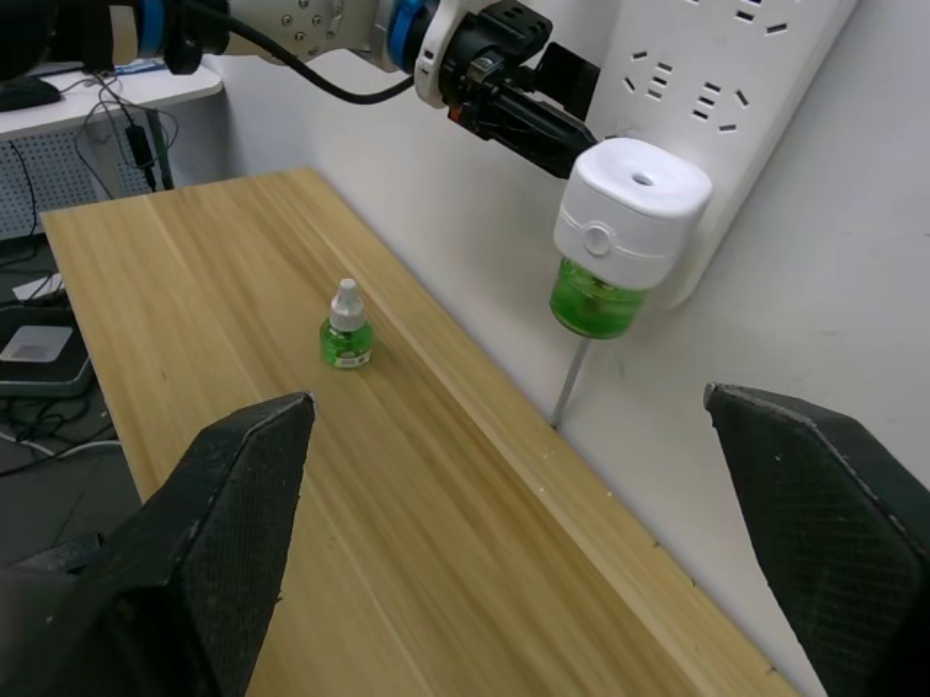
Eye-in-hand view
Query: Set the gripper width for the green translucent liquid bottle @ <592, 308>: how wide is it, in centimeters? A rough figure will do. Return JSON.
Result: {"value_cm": 4}
